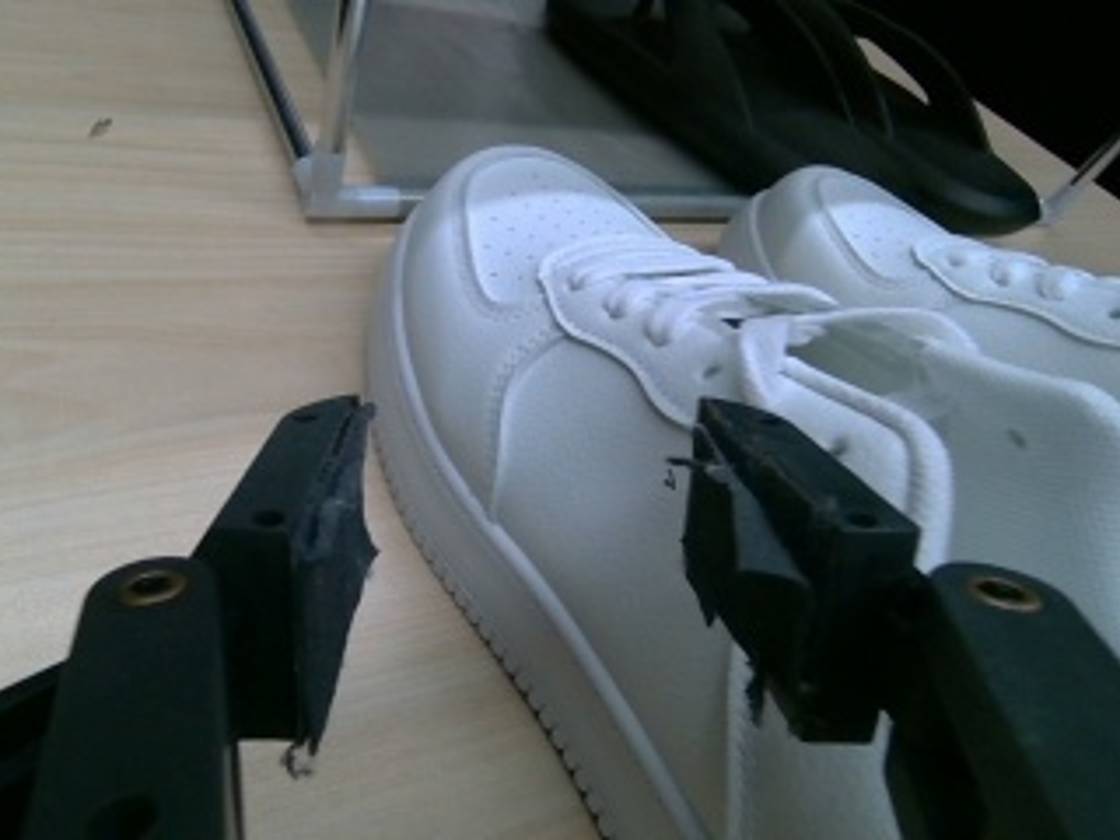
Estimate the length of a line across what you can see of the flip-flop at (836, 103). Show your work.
Real span ≈ 24.4 cm
Endpoints: (567, 51), (983, 132)
Apparent span = √((983 - 567)² + (132 - 51)²) = 424 px
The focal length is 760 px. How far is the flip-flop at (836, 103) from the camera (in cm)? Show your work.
Distance = focal length · real span / apparent span = 760 · 24.4 / 424 = 43.7 cm
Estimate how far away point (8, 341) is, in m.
0.21
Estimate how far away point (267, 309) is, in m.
0.25
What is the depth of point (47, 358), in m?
0.21
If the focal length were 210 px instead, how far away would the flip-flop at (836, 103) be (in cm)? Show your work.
Distance = focal length · real span / apparent span = 210 · 24.4 / 424 = 12.1 cm
